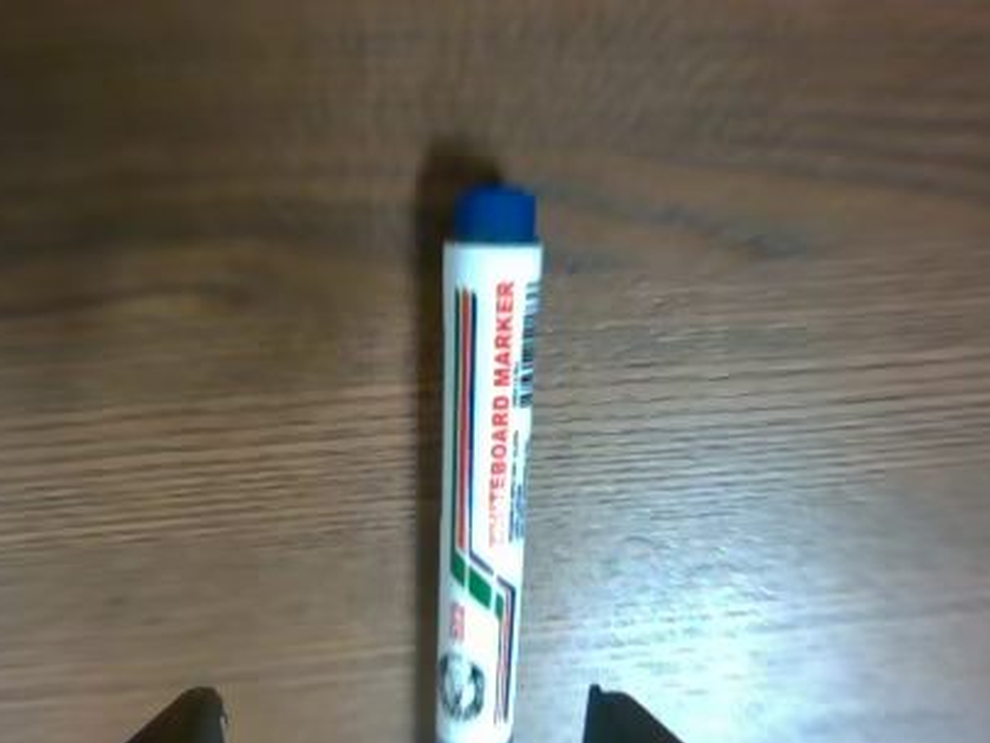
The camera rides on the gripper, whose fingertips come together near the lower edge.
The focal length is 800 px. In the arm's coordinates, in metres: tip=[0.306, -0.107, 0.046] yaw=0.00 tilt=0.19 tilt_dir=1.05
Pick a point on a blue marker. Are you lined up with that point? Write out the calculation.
Blue marker: pixel (485, 490)
Going straight down, the gripper lands at: (379, 539)
Offset right in the image ≈ 0.017 m
Offset up in the image ≈ 0.015 m
Image right, in the arm's axes = (cos(yaw), sin(yaw)) = (cos(0.00), sin(0.00)) = (1.000, 0.000)
Image up, in the arm's axes = (-sin(yaw), cos(yaw)) = (0.000, 1.000)
Move = offset right * image right + offset up * image up = 0.017 * (1.000, 0.000) + 0.015 * (0.000, 1.000) = (0.017, 0.015) m
New position = tip + move = (0.306, -0.107) + (0.017, 0.015) = (0.323, -0.092) m
Length of the move = sqrt(0.017^2 + 0.015^2) = 0.023 m
Lined up (within 0.02 m)? 0.023 >= 0.02, so no
